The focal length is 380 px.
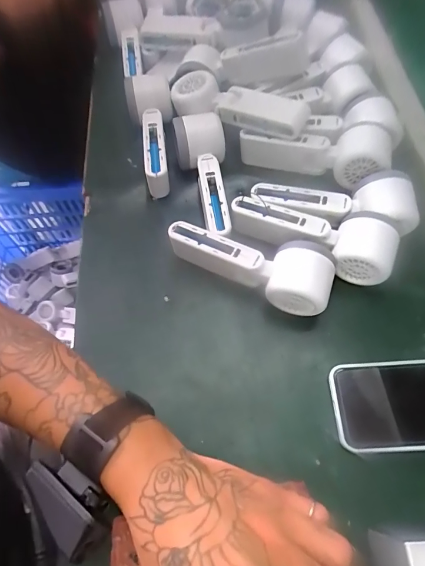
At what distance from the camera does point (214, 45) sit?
47.2 cm

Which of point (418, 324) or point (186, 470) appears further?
point (418, 324)

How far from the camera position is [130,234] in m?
0.444

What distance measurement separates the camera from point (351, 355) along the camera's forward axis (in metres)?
0.355

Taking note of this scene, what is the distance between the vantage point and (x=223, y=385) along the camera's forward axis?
355mm

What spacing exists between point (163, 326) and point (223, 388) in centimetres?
8.6

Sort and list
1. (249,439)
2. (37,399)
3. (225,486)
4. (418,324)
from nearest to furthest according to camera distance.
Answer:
(225,486) < (37,399) < (249,439) < (418,324)

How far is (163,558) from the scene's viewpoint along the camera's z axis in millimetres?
219

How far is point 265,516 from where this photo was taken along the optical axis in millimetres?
237

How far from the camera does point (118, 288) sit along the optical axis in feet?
1.355

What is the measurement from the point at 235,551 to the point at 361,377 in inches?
7.52

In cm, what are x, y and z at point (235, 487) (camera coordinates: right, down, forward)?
(1.5, 13.4, 25.2)

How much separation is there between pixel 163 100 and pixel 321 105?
7.36 inches

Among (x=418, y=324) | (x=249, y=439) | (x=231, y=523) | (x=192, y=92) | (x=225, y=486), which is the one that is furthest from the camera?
(x=192, y=92)

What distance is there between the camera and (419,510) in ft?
1.001

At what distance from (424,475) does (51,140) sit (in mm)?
761

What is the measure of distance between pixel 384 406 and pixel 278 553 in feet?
0.553

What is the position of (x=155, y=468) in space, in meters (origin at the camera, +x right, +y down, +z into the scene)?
(-0.037, 0.120, 0.248)

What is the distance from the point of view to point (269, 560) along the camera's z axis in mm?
214

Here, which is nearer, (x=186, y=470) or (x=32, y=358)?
(x=186, y=470)

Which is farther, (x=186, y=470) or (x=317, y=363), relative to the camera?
(x=317, y=363)

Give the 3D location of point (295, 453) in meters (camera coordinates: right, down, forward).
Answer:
(0.071, 0.145, 0.327)

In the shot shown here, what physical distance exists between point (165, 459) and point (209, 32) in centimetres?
45.8
